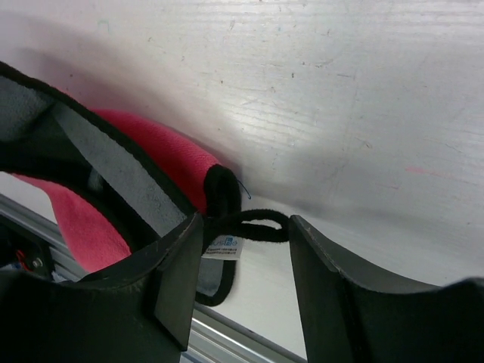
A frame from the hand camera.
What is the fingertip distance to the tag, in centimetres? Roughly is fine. About 7 centimetres straight-line.
